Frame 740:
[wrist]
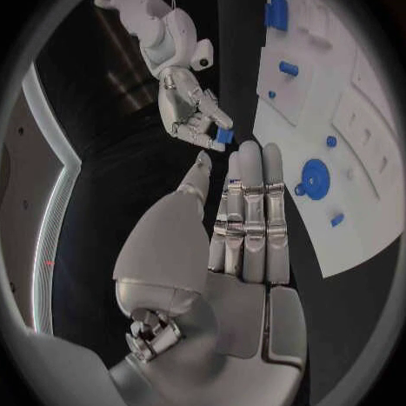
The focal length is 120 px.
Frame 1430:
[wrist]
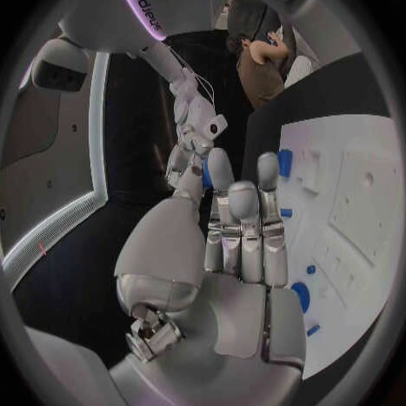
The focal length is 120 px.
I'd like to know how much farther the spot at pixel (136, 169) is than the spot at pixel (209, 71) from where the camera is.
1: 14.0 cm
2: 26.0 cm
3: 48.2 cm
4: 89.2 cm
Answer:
2
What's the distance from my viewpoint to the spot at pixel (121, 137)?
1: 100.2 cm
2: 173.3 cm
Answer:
1
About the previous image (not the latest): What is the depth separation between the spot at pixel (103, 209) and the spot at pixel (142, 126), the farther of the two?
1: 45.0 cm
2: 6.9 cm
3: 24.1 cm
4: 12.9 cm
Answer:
1
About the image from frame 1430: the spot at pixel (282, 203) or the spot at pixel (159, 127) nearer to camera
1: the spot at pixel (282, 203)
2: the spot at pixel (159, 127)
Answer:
1
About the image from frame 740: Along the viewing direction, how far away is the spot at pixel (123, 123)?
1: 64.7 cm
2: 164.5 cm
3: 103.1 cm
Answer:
3
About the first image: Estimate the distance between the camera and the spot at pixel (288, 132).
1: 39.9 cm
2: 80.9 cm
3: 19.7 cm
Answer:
3
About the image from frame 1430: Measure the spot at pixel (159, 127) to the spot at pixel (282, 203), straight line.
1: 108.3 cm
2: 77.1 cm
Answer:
1
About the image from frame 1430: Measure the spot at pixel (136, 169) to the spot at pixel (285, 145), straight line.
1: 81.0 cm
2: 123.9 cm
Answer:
2
